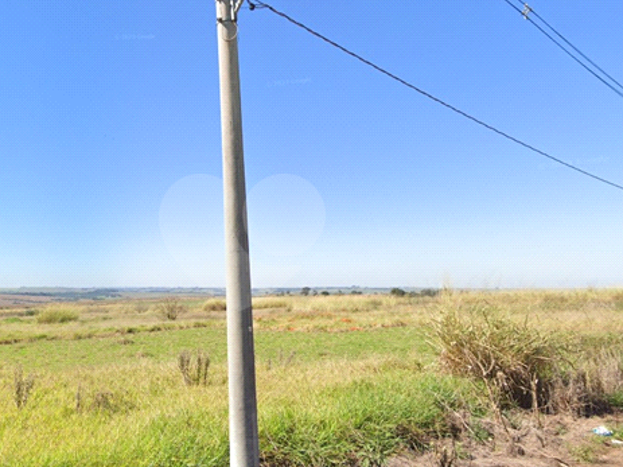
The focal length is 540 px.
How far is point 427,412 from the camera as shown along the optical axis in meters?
6.66

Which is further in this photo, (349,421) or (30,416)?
(30,416)

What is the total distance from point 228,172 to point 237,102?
0.62 m

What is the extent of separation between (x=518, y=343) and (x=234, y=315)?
18.4 ft

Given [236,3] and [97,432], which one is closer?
[236,3]

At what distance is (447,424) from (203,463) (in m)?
3.38

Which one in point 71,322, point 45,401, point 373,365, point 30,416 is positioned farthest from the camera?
point 71,322

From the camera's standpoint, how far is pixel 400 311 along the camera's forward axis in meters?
45.6

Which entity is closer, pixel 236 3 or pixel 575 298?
pixel 236 3

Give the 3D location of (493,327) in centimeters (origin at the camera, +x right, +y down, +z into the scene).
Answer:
(269, 146, 870)

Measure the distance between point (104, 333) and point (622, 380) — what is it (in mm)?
28623

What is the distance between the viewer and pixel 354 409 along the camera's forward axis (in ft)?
20.7

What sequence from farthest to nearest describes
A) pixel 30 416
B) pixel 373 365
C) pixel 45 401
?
pixel 373 365 > pixel 45 401 > pixel 30 416

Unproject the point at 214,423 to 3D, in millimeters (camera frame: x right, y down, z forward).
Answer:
(-1119, 2125, 5899)

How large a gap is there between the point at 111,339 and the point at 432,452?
24474 mm

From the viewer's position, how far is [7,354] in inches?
791

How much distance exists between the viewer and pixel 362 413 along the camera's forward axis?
617cm

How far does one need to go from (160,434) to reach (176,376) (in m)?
6.18

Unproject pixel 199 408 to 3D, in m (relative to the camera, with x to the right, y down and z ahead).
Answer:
(-1.54, 2.35, 7.04)

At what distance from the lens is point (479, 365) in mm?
8497

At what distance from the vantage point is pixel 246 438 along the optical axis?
13.8 ft

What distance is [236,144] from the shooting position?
4490 mm

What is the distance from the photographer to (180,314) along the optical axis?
190 ft
